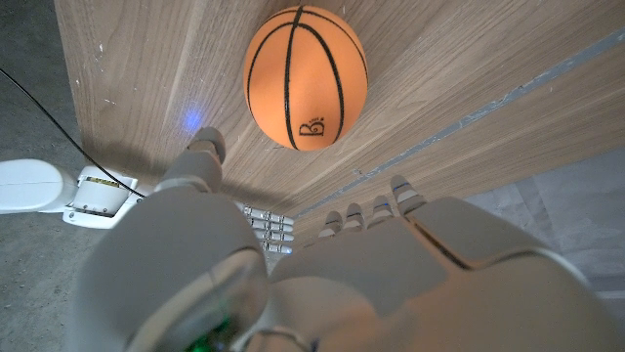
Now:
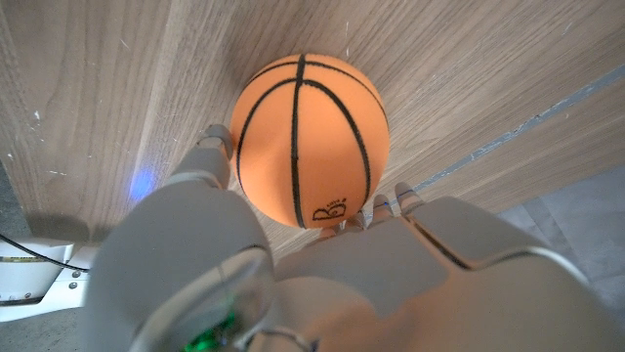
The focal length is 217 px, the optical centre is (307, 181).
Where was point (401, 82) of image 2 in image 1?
[391, 42]
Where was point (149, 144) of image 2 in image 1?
[181, 82]
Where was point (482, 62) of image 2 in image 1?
[464, 27]
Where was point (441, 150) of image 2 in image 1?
[431, 113]
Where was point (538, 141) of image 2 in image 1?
[525, 113]
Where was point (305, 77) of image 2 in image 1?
[300, 21]
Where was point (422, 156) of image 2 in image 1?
[413, 119]
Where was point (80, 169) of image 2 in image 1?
[127, 100]
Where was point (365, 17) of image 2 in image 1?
out of view
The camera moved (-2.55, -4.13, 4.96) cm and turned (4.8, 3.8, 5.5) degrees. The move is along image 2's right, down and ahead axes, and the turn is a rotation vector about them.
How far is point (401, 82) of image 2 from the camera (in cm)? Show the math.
Same point in image 1: (391, 42)
Lens distortion: small, but non-square pixels can throw off triangulation
Estimated depth ≈ 20.1 cm
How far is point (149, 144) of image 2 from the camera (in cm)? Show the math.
Same point in image 1: (181, 82)
Lens distortion: small, but non-square pixels can throw off triangulation
Estimated depth ≈ 22.5 cm
